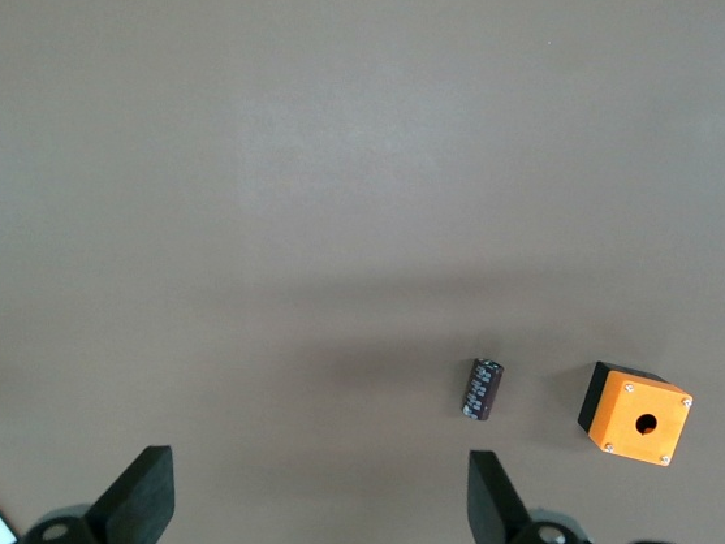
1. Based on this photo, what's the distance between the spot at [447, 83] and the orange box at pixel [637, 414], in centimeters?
38.1
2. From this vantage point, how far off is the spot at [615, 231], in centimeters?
53.0
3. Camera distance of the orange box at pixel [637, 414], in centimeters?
49.4
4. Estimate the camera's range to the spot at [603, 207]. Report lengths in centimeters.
52.7
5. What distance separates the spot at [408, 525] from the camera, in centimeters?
58.9
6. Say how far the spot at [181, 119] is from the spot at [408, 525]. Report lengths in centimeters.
52.5
